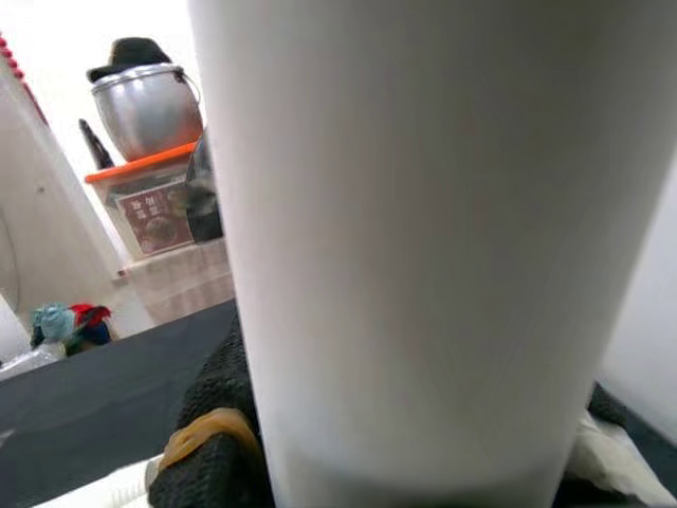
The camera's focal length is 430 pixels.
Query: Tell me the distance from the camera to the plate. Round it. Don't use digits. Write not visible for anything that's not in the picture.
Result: not visible
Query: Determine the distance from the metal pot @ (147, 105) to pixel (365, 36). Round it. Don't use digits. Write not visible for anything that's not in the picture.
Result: one hundred seventeen centimetres
